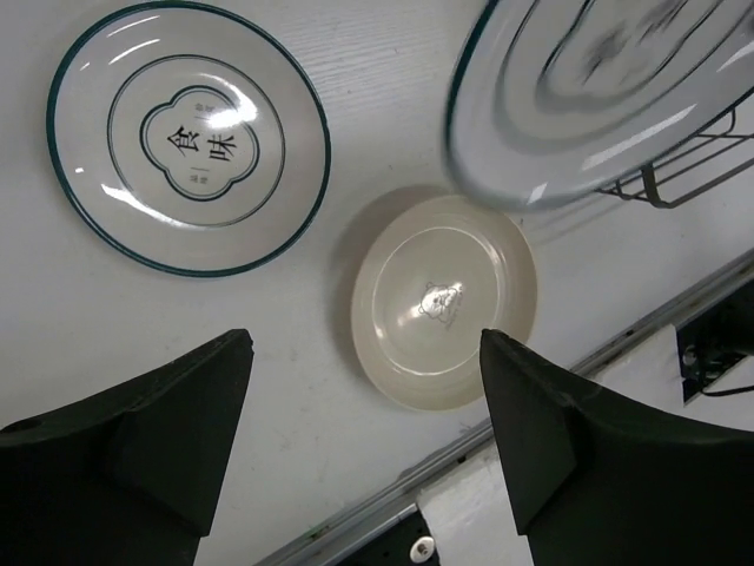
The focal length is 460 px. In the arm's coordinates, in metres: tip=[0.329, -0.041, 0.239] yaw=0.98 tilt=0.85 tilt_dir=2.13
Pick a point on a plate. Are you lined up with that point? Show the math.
Plate: at (190, 138)
Going straight down, the gripper lands at: (250, 275)
Error right in the picture ~ -0.038 m
Error up in the picture ~ 0.098 m
Picture right, in the arm's axes = (cos(yaw), sin(yaw)) = (cos(0.98), sin(0.98)) = (0.557, 0.830)
Picture up, in the arm's axes = (-sin(yaw), cos(yaw)) = (-0.830, 0.557)
Move = error right * picture right + error up * picture up = -0.038 * (0.557, 0.830) + 0.098 * (-0.830, 0.557) = (-0.103, 0.023) m
Goal = tip + move = (0.329, -0.041) + (-0.103, 0.023) = (0.226, -0.018) m
Length of the move = sqrt((-0.103)**2 + 0.023**2) = 0.106 m
Lined up (within 0.02 m)? 0.106 >= 0.02, so no
